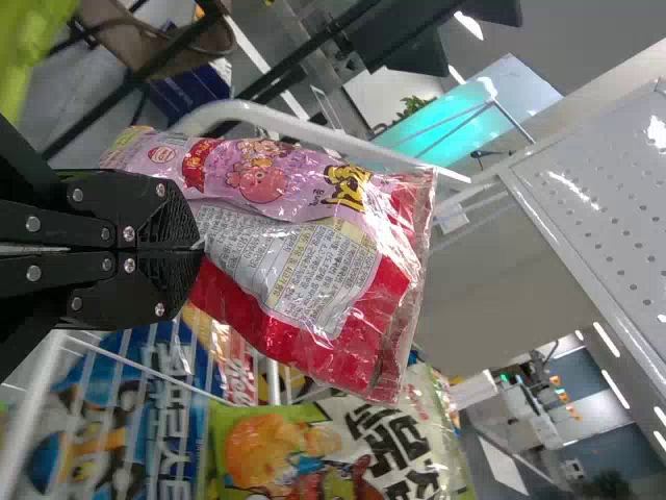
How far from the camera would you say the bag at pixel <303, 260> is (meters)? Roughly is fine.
Estimated at 0.17 m.
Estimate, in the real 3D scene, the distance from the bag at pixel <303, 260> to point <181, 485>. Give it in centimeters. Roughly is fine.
About 32 cm.
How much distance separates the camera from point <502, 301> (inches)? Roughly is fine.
Roughly 66 in.
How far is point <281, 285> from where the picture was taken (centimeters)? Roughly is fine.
The depth is 17 cm.
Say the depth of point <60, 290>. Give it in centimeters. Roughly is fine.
Roughly 11 cm from the viewpoint.
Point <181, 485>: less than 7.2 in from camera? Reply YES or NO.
NO
